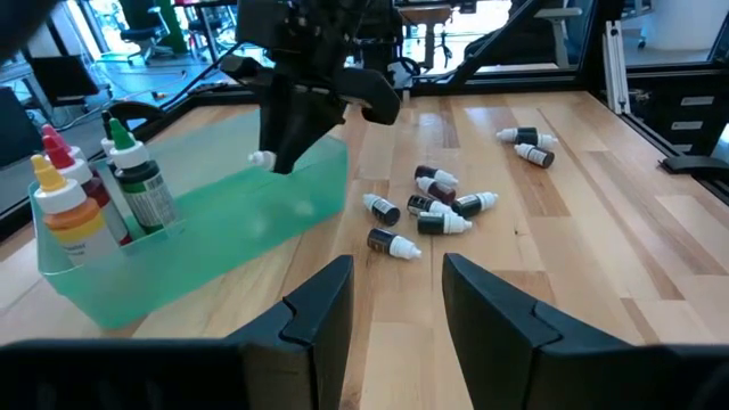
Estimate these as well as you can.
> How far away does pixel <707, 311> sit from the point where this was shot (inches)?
Along the camera's viewing axis, pixel <707, 311> is 9.8 in out.
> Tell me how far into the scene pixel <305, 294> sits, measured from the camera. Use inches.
The photo places pixel <305, 294> at a depth of 3.1 in.
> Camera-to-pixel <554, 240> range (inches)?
Measured from the camera, pixel <554, 240> is 12.6 in away.
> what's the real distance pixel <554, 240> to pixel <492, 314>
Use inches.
The segment joining pixel <554, 240> and pixel <492, 314> has a length of 11.2 in.
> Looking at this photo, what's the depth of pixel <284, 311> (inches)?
Relative to the camera, pixel <284, 311> sits at a depth of 2.7 in.
